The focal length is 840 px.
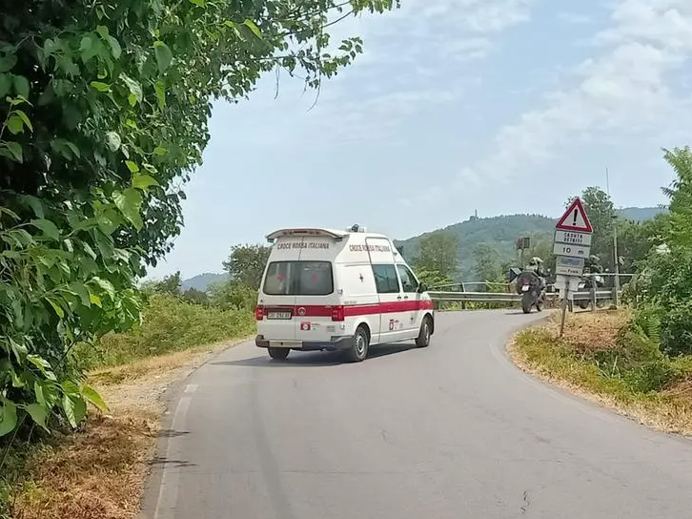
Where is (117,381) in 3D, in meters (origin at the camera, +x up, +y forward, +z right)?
(-2.27, 15.73, -4.27)

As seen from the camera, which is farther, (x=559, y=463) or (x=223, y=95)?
(x=223, y=95)

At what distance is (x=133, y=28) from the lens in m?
4.82

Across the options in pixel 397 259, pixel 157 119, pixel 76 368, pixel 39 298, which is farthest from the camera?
pixel 397 259

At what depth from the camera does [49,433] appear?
8.49 metres

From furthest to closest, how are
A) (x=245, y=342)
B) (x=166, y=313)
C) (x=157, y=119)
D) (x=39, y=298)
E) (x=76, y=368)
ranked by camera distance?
1. (x=166, y=313)
2. (x=245, y=342)
3. (x=76, y=368)
4. (x=157, y=119)
5. (x=39, y=298)

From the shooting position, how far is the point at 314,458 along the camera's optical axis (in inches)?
328

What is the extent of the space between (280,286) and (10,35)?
11.7 meters

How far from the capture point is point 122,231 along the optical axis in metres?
6.62

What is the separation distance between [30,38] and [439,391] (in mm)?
9171

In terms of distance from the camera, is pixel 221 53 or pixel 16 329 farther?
pixel 221 53

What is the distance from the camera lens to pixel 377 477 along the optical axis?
7544 mm

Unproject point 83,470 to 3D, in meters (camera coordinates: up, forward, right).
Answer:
(-1.88, 7.50, -2.34)

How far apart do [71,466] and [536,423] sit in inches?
207

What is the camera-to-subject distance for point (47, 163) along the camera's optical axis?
470 cm

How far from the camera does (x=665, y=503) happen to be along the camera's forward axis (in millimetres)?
6502

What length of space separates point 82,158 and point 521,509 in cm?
413

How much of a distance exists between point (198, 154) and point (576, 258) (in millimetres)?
11317

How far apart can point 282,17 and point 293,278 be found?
22.1 feet

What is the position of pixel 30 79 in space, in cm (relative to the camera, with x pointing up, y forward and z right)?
(98, 460, -171)

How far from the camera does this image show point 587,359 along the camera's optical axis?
56.9ft

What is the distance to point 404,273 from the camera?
18.5 m

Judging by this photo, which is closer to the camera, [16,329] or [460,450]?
[16,329]
